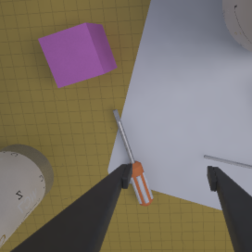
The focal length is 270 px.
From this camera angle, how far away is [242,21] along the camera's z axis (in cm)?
12.4

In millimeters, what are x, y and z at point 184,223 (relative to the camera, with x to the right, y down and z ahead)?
(53, 88, 244)

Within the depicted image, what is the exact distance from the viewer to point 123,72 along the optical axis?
0.21 m

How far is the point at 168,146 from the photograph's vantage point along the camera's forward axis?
222 millimetres

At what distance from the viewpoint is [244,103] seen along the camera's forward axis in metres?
0.20

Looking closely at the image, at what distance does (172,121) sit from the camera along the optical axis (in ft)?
0.70

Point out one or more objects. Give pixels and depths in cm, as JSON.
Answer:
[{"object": "block", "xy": [78, 54], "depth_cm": 17.9}, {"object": "screwdriver", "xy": [138, 169], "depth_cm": 22.2}, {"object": "hex key", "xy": [249, 166], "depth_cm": 21.0}]

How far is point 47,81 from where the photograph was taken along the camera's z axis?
227mm

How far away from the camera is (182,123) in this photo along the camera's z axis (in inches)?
8.39

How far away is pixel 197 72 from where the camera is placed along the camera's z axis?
19.7 centimetres

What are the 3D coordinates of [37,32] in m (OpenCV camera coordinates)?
(-0.066, -0.072, 0.216)
